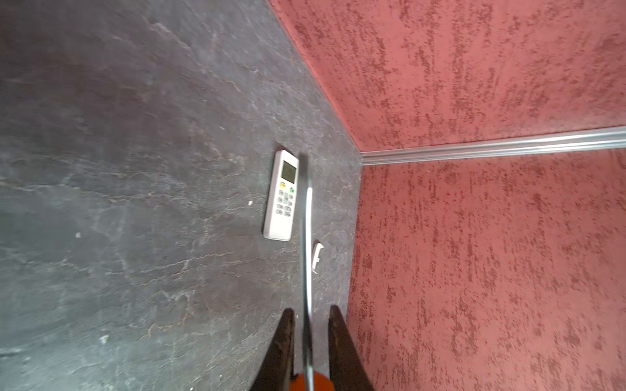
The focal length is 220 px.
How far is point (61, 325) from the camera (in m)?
0.154
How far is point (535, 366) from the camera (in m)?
0.473
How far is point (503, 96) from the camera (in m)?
0.460
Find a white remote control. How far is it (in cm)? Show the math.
Location: (281, 201)
Endpoints: (276, 239), (288, 152)
Apparent size = sqrt((288 - 276)^2 + (239 - 152)^2) = 88 px
True size ≈ 13.0 cm
Distance = focal length * true size / apparent size = 220 * 13.0 / 88 = 32.5 cm
